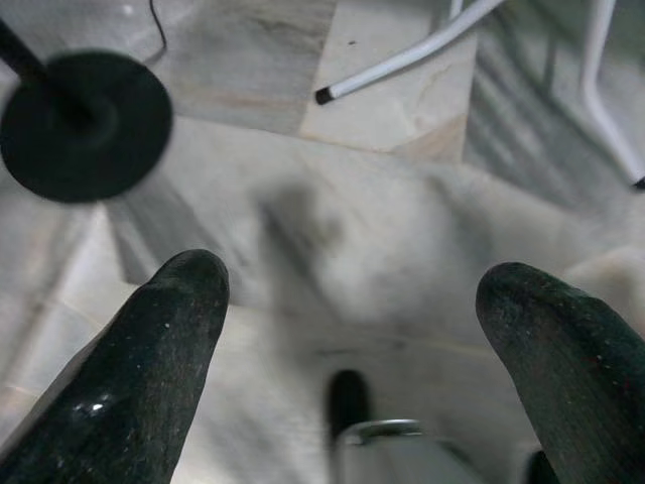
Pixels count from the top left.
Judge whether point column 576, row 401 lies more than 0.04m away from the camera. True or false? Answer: True.
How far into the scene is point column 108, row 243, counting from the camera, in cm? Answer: Around 67.7cm.
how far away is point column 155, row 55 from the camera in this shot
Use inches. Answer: Around 30.8in.
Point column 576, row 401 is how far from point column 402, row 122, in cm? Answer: Around 73.0cm.
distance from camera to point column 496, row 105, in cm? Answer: Around 76.5cm.
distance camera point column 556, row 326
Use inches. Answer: Around 2.8in.
